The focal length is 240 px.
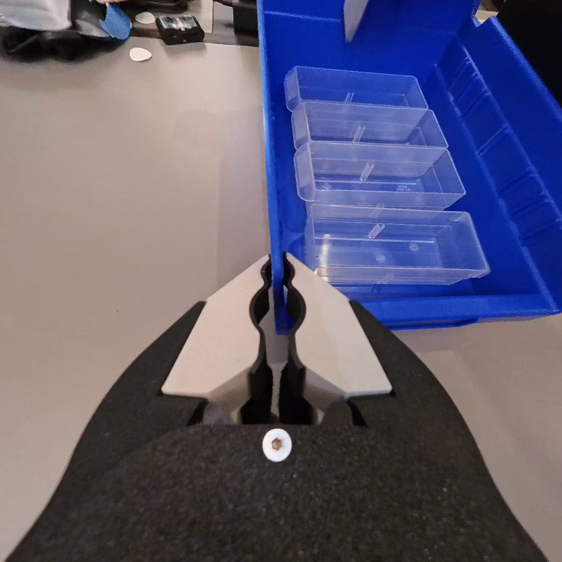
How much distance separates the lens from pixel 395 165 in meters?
0.24

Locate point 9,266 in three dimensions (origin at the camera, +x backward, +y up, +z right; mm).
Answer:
(-187, 11, -215)

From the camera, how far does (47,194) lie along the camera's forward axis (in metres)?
0.21

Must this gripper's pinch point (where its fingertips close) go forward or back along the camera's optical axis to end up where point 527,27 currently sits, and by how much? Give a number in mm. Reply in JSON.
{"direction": "forward", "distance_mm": 66}

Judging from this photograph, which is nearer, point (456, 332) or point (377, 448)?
point (377, 448)

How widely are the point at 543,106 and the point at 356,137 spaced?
0.14 meters

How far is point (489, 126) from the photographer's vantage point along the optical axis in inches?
8.20

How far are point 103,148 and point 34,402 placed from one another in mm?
231

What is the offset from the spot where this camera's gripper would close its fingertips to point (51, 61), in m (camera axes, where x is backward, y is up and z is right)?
(-0.122, 0.241, -0.267)

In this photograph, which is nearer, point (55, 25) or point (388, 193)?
point (388, 193)

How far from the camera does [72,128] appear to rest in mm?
243

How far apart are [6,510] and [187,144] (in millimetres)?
309

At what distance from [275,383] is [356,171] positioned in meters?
0.22

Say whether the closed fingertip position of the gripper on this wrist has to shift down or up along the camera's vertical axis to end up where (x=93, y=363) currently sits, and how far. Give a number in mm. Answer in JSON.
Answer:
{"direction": "down", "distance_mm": 74}

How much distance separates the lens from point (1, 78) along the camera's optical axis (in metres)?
0.26

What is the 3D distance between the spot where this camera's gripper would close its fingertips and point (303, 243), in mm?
70

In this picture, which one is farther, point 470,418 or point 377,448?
point 470,418

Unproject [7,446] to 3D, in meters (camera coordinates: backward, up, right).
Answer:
(-0.148, -0.104, -0.171)

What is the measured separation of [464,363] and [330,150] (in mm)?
223

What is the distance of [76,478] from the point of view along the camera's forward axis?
4.8 centimetres

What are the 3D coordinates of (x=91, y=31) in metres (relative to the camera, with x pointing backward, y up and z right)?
(-0.272, 0.289, -0.219)

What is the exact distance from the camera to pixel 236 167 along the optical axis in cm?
24.9

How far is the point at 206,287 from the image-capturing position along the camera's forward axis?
0.20 metres

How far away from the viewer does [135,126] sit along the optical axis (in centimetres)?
25.4

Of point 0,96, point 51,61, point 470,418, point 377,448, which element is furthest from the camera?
point 51,61

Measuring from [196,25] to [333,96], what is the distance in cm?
21.1

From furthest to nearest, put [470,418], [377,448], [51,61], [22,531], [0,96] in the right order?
[51,61], [0,96], [470,418], [22,531], [377,448]
